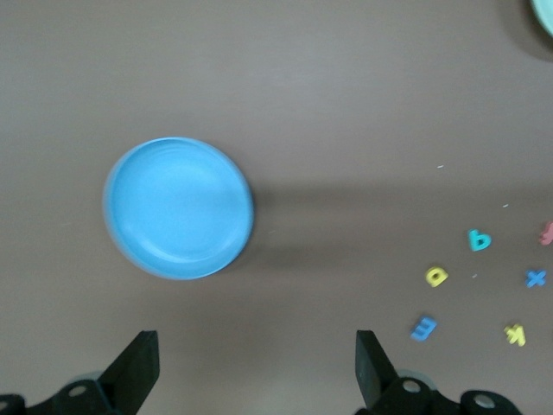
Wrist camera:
Right now, the blue plate at (179, 205) is 339 millimeters from the gripper tips.
